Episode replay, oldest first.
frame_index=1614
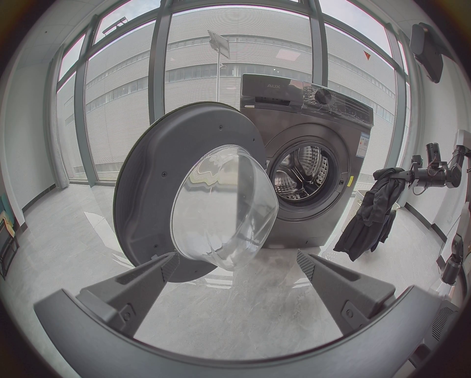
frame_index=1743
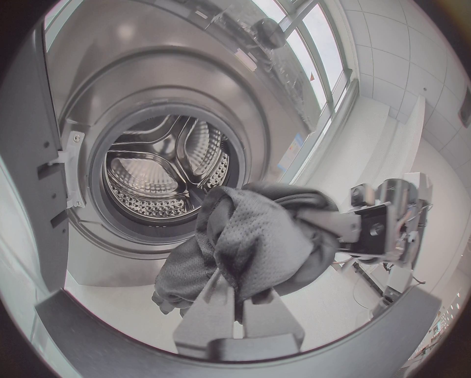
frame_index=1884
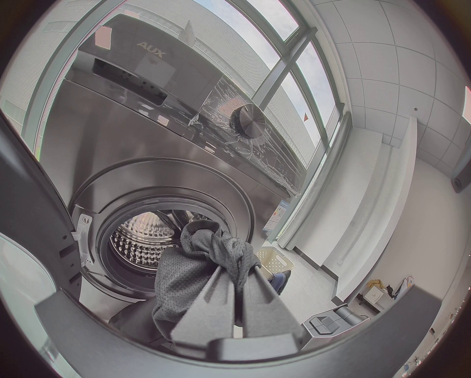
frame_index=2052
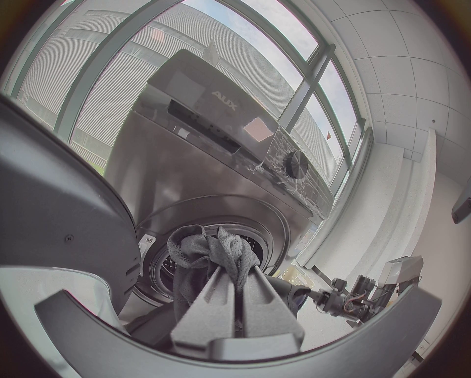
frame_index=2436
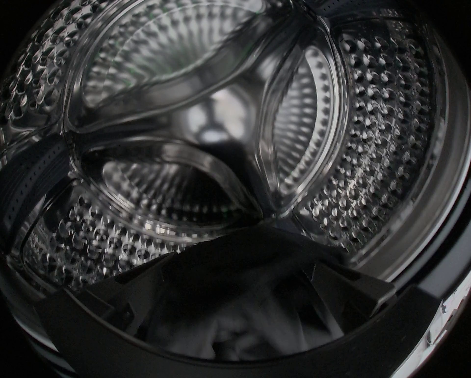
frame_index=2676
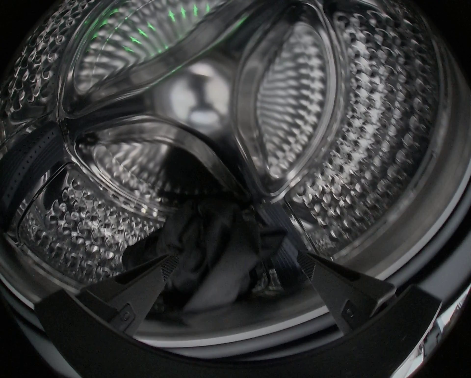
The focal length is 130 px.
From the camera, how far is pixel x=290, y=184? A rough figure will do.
28 cm
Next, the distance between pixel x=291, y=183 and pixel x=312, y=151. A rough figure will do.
9 cm
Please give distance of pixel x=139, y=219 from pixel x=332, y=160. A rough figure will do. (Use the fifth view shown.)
41 cm
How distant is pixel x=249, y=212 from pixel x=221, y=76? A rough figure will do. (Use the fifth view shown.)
24 cm
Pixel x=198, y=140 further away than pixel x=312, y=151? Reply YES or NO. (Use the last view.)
NO
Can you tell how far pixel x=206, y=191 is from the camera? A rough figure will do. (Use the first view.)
23 cm
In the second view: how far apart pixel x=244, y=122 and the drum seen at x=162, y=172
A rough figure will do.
41 cm
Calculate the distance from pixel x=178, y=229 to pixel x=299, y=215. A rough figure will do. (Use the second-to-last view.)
27 cm
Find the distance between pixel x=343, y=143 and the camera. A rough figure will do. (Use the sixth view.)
18 cm
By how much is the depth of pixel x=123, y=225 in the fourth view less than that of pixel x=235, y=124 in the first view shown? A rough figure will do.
14 cm
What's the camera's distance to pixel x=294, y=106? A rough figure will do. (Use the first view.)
37 cm
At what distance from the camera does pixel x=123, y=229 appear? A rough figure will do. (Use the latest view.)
18 cm
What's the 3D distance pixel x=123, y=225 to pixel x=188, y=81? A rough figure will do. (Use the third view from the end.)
19 cm
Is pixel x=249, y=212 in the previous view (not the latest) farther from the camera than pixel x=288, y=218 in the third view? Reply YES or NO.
NO
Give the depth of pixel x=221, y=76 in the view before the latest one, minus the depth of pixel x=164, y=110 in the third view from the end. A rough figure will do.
-3 cm
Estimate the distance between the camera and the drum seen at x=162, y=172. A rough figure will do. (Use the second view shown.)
47 cm
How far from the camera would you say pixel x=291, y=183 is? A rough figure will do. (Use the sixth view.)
28 cm
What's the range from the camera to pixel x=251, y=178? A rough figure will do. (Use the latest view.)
24 cm
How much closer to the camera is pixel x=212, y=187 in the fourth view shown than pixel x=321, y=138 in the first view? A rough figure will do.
21 cm
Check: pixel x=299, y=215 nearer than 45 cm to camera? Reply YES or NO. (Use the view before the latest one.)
YES
